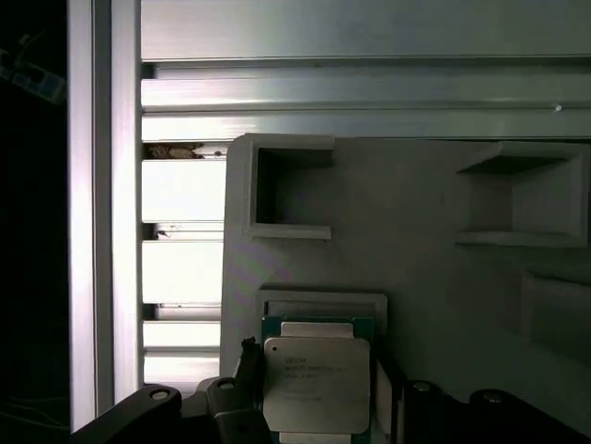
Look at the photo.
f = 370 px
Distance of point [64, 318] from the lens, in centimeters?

Approx. 99.3 centimeters

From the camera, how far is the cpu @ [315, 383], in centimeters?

Approx. 14.3 centimeters

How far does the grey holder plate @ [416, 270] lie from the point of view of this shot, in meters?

Approx. 0.174 meters

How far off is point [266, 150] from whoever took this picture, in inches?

Approx. 5.7 inches

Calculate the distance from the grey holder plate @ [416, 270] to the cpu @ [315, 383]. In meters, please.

Approx. 0.070 meters

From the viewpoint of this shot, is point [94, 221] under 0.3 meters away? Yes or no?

Yes

